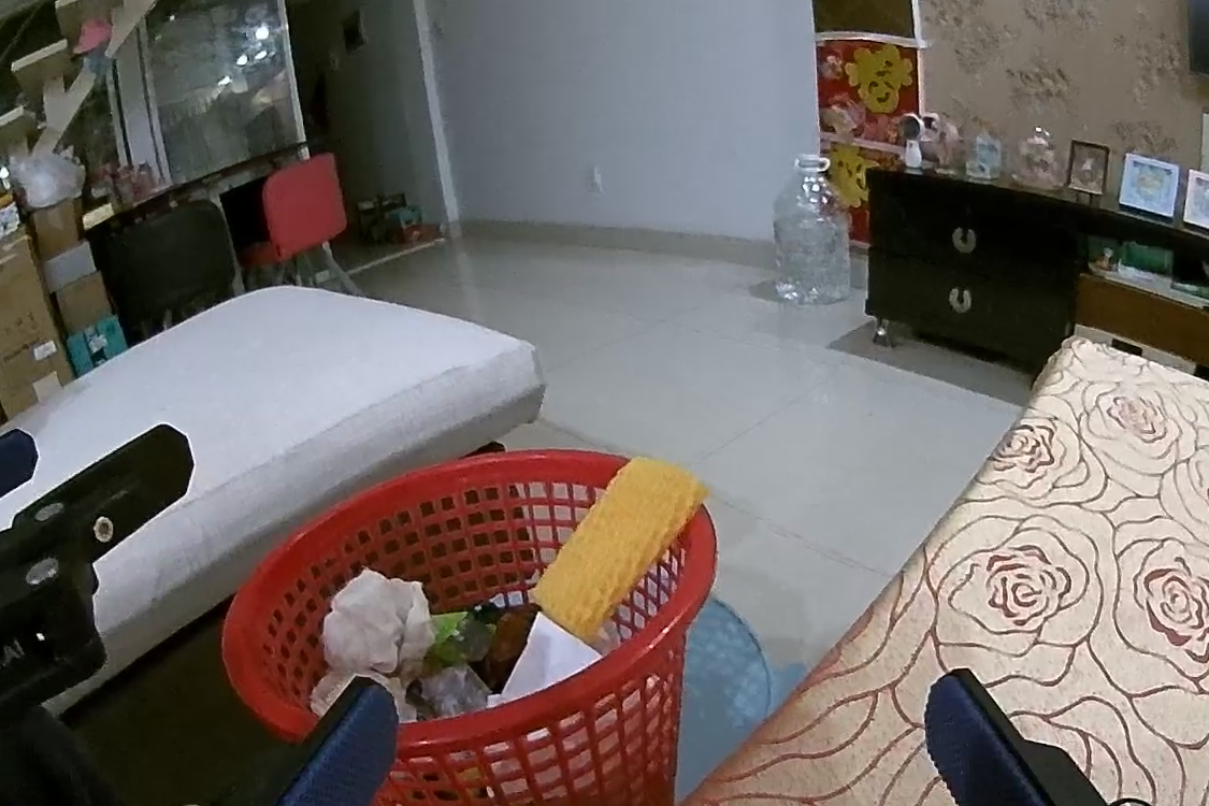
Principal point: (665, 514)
Measured from the camera, what are the coordinates of the yellow sponge along x right, y down, z forward? Please use m.
(-0.004, -0.002, 0.265)
